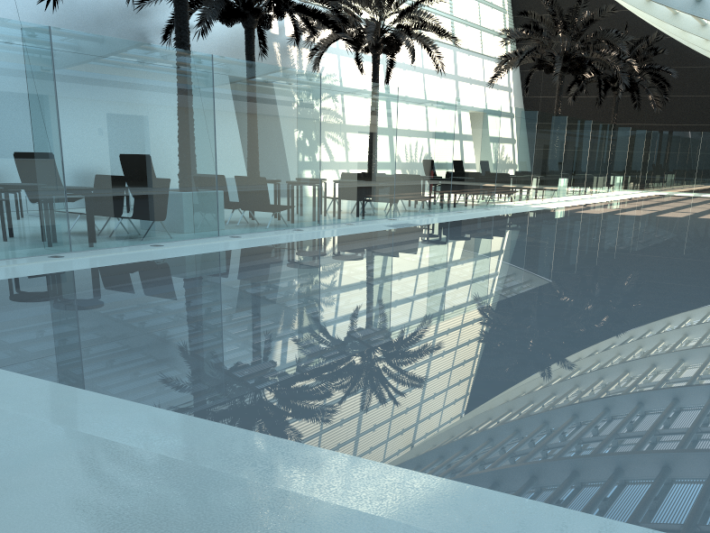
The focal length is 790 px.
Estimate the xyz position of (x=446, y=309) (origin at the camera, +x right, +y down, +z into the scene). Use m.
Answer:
(0.86, 0.41, 7.48)

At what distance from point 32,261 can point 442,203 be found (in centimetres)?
1174

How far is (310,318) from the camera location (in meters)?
6.91

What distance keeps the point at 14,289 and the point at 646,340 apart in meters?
6.00

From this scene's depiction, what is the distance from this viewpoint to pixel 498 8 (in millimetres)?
40293

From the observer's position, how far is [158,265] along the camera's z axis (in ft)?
32.5

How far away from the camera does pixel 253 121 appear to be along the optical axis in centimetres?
1344

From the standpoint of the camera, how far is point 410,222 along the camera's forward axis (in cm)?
1706

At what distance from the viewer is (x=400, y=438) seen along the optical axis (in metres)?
3.94

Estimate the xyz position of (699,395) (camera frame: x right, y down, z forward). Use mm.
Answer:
(2167, 796, 4828)

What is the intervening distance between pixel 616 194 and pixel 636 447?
31.4 metres

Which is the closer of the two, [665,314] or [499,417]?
[499,417]

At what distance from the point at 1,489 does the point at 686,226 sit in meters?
17.6

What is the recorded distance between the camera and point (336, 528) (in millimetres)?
2823

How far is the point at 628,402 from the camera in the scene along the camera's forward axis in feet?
15.2

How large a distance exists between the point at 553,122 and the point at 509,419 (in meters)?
22.8

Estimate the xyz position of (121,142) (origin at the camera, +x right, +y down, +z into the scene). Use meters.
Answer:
(-3.12, -1.61, 11.16)

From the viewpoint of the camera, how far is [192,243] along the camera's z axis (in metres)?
12.0

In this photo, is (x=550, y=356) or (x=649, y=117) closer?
(x=550, y=356)

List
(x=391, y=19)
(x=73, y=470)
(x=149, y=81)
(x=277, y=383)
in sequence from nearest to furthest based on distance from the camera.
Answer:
(x=73, y=470) < (x=277, y=383) < (x=149, y=81) < (x=391, y=19)

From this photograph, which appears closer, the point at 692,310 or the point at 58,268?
the point at 692,310

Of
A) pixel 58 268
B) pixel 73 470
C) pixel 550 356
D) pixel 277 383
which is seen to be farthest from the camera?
pixel 58 268

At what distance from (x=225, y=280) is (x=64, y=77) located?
3.55 meters
